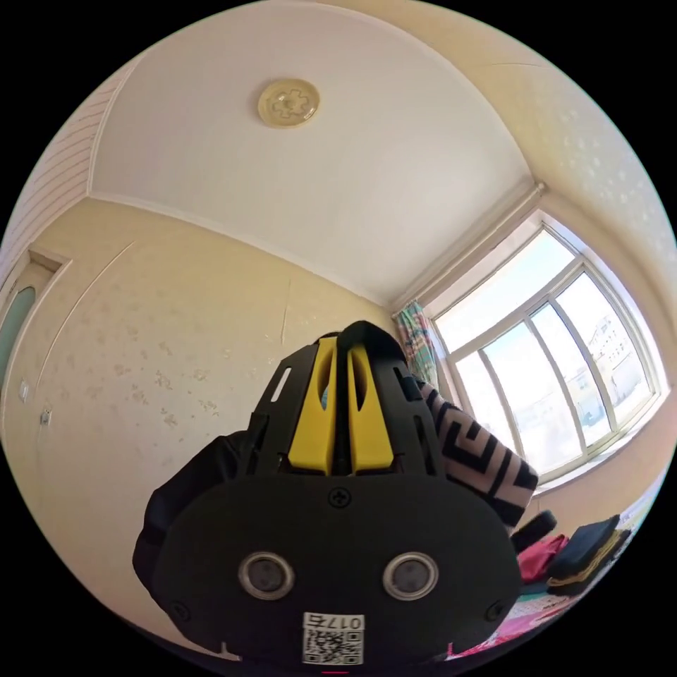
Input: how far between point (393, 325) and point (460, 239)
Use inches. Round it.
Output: 45 inches.
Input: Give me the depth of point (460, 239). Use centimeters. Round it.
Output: 152 centimeters.
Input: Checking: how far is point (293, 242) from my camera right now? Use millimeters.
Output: 1520 millimeters.
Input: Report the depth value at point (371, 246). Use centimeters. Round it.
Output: 162 centimeters.
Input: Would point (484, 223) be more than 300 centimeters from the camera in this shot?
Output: No.
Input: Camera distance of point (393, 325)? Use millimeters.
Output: 2107 millimeters.
